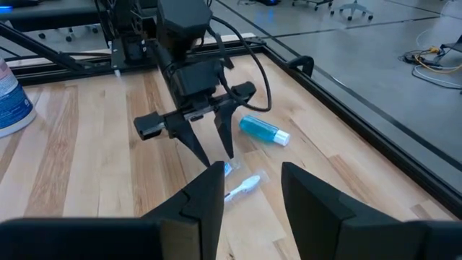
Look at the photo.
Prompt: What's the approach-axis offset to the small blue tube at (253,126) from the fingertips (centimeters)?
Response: 30.5 centimeters

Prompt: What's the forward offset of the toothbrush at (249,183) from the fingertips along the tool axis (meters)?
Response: 0.188 meters

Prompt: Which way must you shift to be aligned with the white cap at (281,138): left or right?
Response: Right

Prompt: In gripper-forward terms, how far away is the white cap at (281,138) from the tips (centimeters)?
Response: 27.6 centimeters

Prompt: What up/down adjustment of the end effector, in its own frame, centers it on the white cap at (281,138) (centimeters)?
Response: Down: 9.7 centimeters

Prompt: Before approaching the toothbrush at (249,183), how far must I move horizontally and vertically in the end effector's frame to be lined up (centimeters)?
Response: Right: 1.5 centimeters, down: 12.9 centimeters

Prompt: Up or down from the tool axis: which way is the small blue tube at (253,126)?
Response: Down

